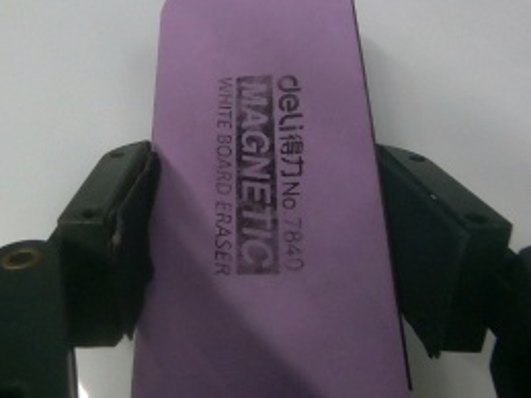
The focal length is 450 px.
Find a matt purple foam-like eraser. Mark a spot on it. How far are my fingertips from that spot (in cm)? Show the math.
Where the fingertips would meet: at (251, 181), depth ≈ 11.2 cm
Matt purple foam-like eraser: at (269, 327), depth ≈ 7.5 cm
Ahead = object depth − fingertip depth = 7.5 − 11.2 = -3.7 cm
Right of the fingertips ≈ 0.0 cm
Down from the fingertips ≈ 2.2 cm
Straight-line distance = √(ahead² + right² + down²) = √((-3.7)² + 0.0² + 2.2²) = 4.3 cm
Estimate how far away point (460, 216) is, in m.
0.07
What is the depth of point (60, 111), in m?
0.15
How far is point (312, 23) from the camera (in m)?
0.10
